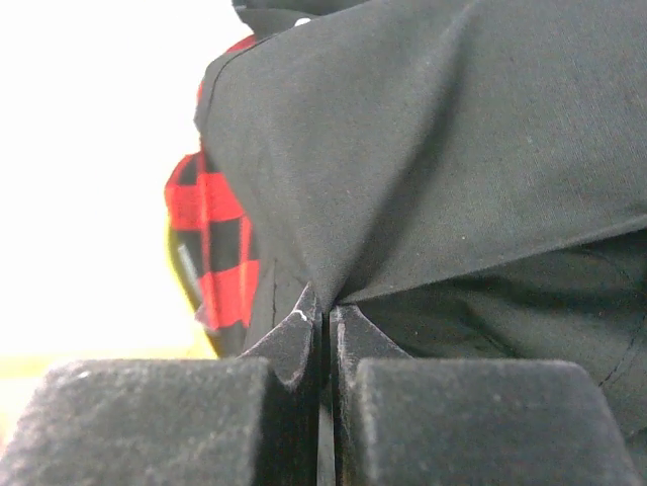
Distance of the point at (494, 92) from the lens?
Its depth is about 5.5in.
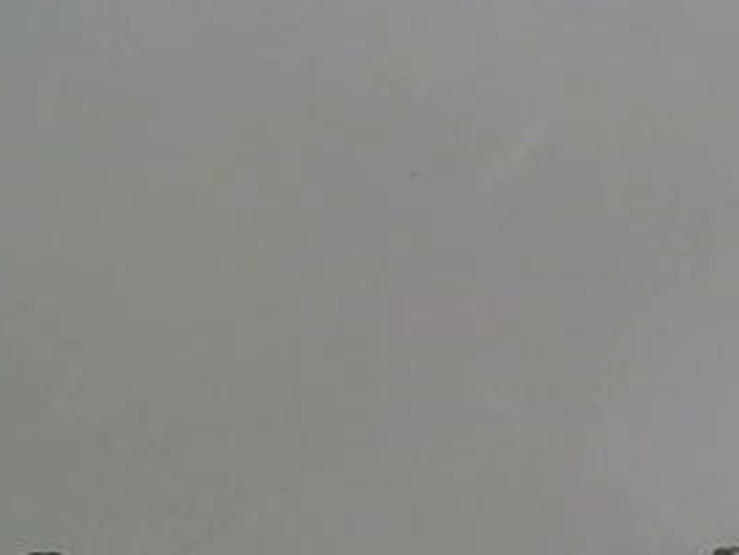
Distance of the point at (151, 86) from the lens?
Its depth is about 10.3in.
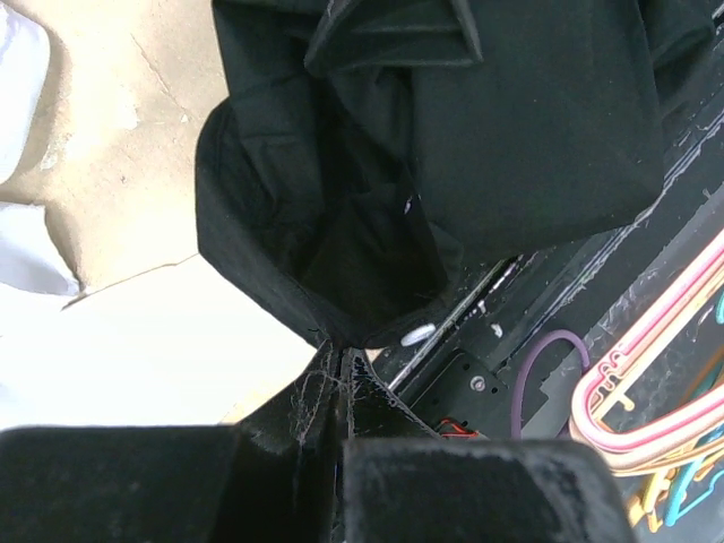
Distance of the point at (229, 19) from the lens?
Its depth is about 7.5in.
